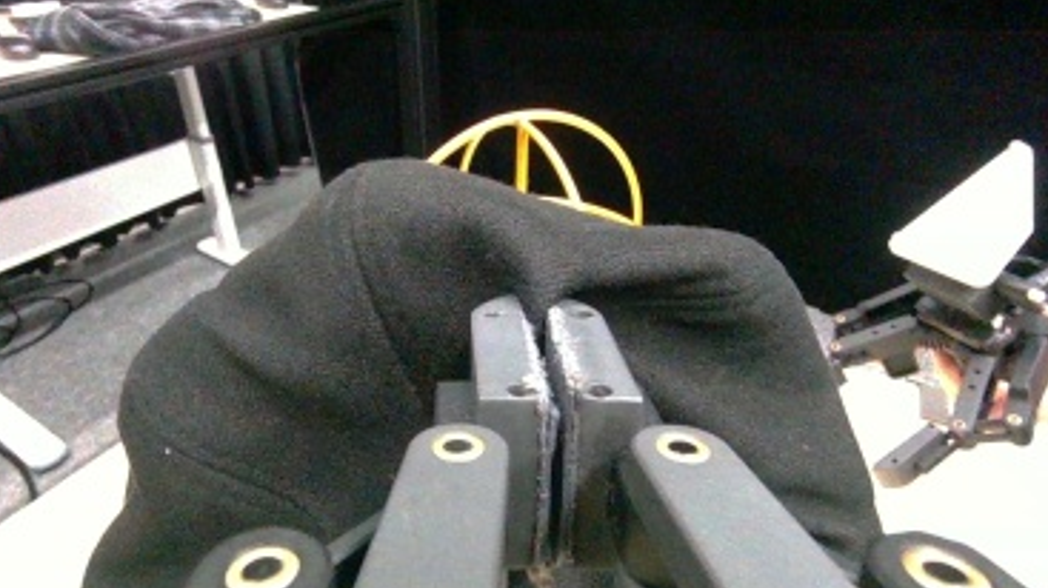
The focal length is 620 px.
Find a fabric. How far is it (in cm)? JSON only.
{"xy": [87, 29], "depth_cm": 99.8}
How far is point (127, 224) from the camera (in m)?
2.004
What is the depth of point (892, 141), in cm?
114.7
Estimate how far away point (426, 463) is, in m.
0.066
